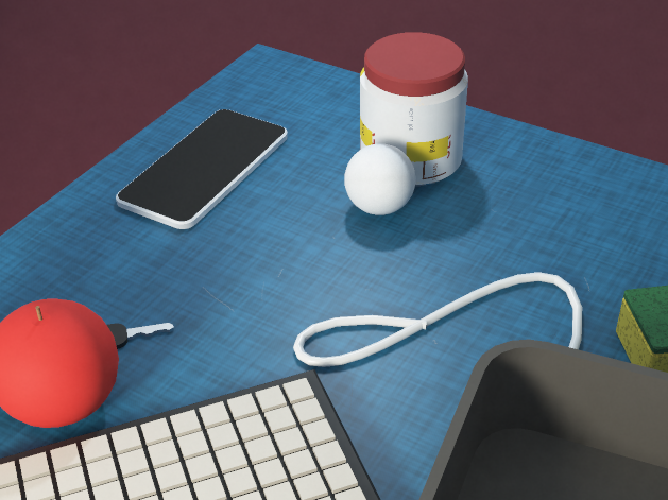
(1) So how far away from us is the ball at (379, 179) in this picture?
Solution: around 32 inches
(2) What's the distance to the jar at (415, 101) from the camera position?
Solution: around 32 inches
(3) Can you tell how far pixel (411, 430) is from the camera?
Solution: around 27 inches
(4) Where along the depth axis is pixel (116, 298), counting from the camera?
Solution: around 31 inches
(5) Compute the depth of pixel (107, 339) in camera coordinates.
Solution: around 26 inches
